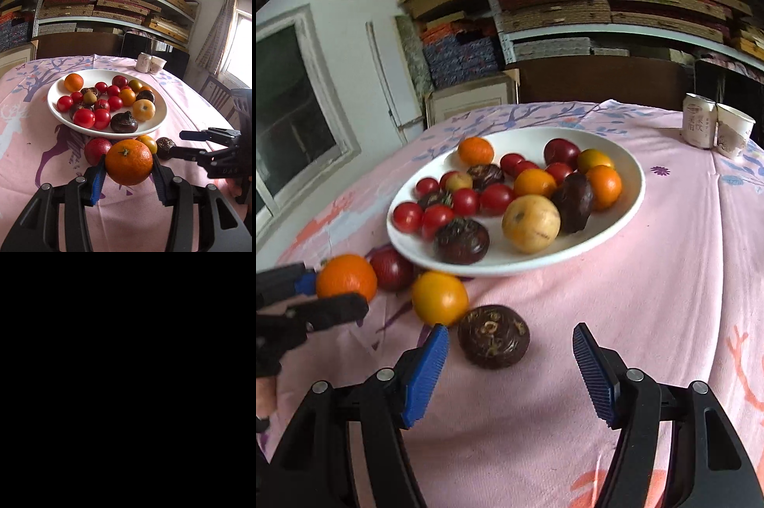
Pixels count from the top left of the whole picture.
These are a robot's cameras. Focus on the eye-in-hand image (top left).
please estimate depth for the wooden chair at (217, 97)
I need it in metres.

Roughly 0.738 m.

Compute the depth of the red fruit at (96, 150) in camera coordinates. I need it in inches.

Around 5.3 in.

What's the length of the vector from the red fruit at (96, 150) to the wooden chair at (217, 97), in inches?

The distance is about 40.2 in.

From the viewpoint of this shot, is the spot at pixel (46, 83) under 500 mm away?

Yes.

